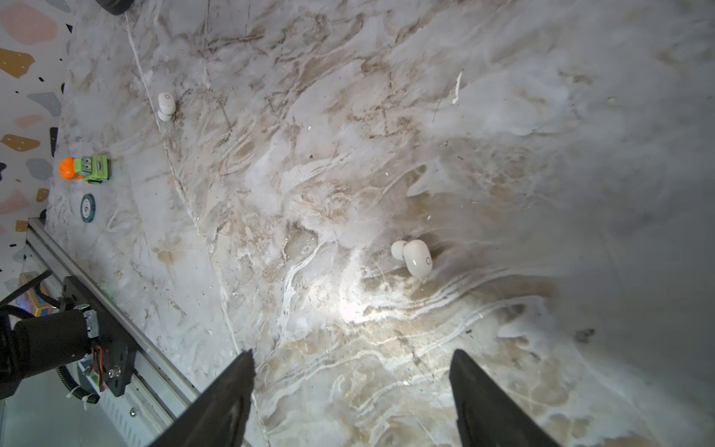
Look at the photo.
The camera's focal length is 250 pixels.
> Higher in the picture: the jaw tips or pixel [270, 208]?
Pixel [270, 208].
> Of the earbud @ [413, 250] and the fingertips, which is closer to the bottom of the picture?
The fingertips.
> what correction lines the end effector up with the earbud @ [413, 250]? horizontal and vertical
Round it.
Right 0.04 meters, then up 0.00 meters.
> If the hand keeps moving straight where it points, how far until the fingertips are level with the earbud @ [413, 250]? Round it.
0.07 meters.
